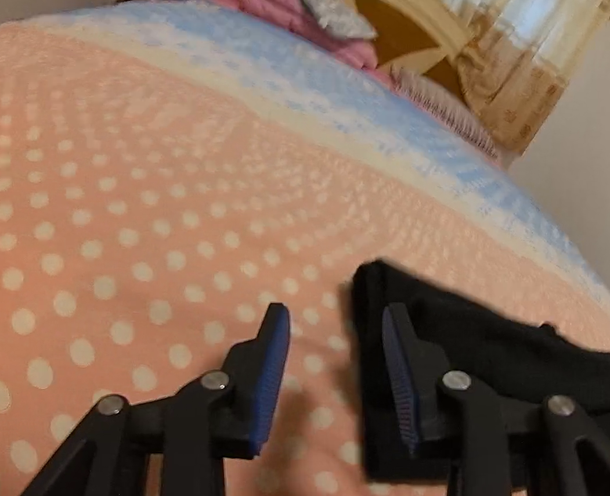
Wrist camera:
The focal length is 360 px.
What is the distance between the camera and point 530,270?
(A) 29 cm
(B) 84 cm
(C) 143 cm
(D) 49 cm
D

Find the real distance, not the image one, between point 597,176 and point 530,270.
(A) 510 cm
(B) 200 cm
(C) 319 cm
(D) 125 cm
B

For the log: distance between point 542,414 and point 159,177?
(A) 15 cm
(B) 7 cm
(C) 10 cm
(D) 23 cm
D

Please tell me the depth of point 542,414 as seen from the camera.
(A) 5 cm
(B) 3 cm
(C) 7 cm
C

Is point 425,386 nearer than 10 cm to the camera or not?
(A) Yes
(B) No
A

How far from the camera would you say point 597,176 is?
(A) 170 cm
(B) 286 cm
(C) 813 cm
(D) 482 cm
A

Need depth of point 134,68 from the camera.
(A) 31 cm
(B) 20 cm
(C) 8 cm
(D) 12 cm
A

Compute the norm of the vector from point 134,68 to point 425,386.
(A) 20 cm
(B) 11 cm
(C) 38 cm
C

